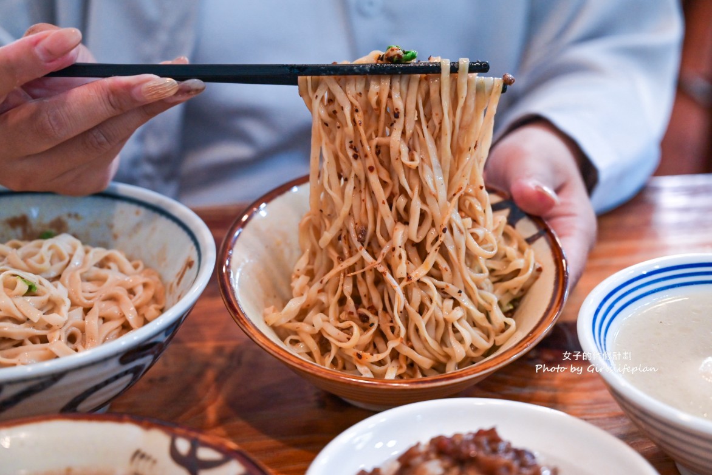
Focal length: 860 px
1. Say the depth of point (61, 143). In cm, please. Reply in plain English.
In camera coordinates, point (61, 143) has a depth of 39.3 centimeters.
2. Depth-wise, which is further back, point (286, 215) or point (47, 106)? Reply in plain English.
When point (286, 215) and point (47, 106) are compared by camera distance, the farther is point (286, 215).
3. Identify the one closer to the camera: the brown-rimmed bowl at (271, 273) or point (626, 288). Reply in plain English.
Between the brown-rimmed bowl at (271, 273) and point (626, 288), the lens is nearest to point (626, 288).
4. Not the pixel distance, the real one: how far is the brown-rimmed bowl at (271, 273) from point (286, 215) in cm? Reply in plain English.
distance from the brown-rimmed bowl at (271, 273) to point (286, 215) is roughly 3.5 centimeters
